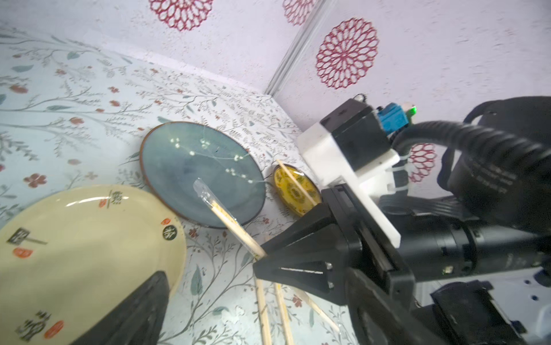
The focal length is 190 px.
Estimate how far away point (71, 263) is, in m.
0.171
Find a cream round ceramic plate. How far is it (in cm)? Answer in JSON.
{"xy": [90, 241], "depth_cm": 18.7}
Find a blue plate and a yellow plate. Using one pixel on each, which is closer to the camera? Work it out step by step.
Blue plate: pixel (186, 151), depth ≈ 32.0 cm
Yellow plate: pixel (289, 193), depth ≈ 43.0 cm
Compare the depths: 32.0 < 43.0
Answer: blue plate
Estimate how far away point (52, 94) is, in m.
0.268
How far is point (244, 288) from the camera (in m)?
0.243
